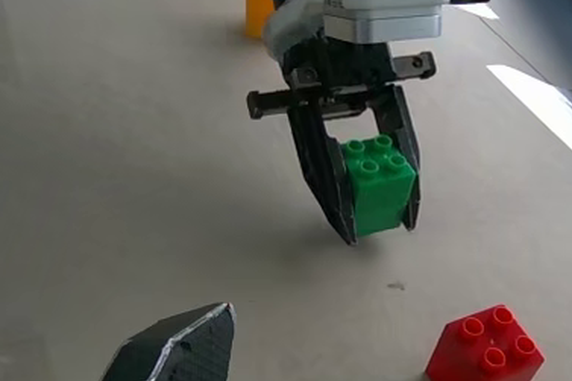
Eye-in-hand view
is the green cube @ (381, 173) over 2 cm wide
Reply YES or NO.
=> YES
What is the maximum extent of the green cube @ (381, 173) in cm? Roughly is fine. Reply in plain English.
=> I'd guess 4 cm.
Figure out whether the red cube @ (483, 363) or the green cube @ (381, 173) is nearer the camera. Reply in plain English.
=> The red cube is closest.
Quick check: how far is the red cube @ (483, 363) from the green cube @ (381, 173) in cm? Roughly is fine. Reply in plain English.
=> Somewhere around 10 cm.
